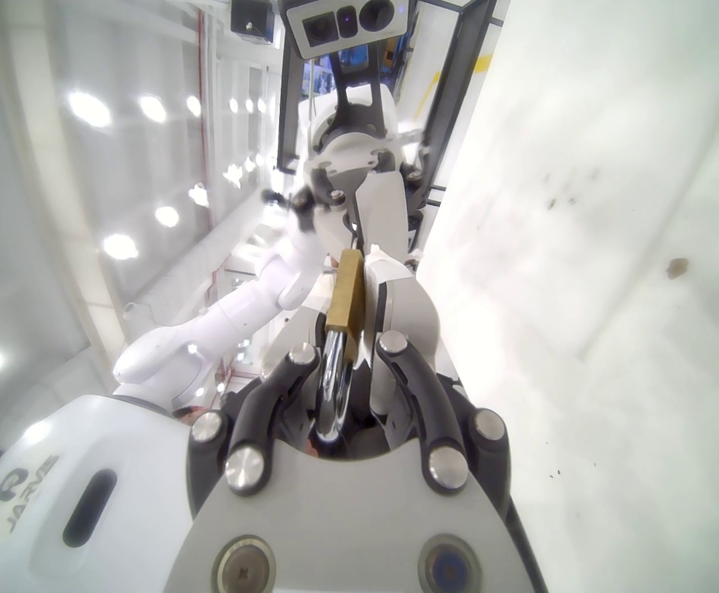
distance camera to the silver shackle near 331,382:
0.09 m
the point at 236,466 depth (from camera):
0.06 m
est. distance the point at 152,227 to the silver shackle near 331,382:
5.04 m
the point at 152,227 observed depth:
3.97 m
